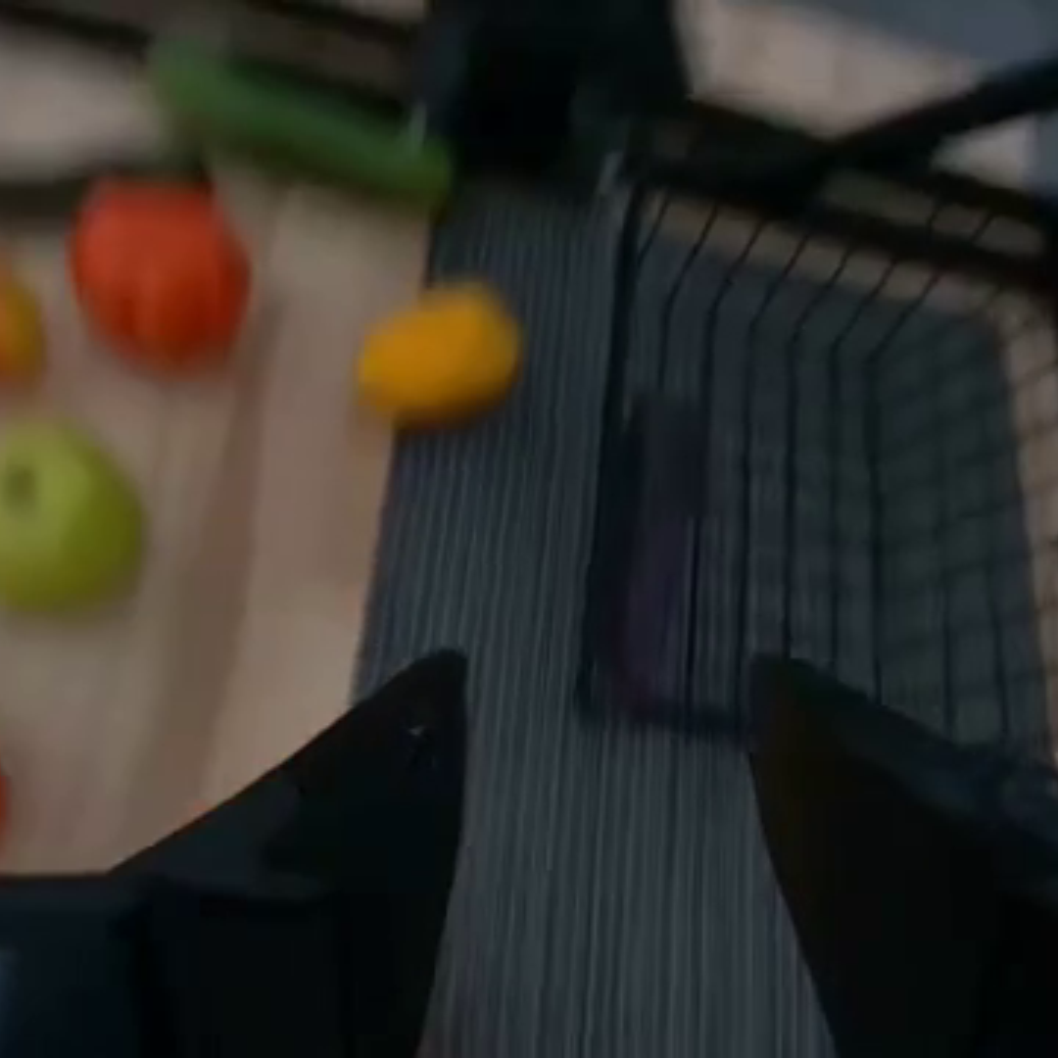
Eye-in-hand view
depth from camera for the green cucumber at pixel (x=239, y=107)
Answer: Around 477 mm.
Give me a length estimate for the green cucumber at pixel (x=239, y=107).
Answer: Around 159 mm.
